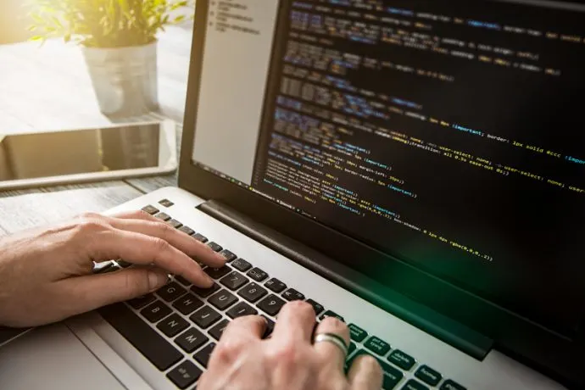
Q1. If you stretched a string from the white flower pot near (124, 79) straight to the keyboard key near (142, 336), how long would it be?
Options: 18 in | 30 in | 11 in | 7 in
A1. 18 in

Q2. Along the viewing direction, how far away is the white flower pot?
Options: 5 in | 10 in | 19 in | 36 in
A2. 36 in

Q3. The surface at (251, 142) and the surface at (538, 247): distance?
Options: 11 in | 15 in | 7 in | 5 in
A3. 11 in

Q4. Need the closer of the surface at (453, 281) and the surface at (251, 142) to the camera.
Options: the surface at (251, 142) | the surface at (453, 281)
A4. the surface at (453, 281)

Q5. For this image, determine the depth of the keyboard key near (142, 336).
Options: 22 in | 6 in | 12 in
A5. 22 in

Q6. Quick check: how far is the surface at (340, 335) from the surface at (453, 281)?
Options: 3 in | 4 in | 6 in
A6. 4 in

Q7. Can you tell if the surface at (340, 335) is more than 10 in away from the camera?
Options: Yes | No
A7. Yes

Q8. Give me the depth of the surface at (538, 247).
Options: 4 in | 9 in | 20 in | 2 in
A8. 20 in

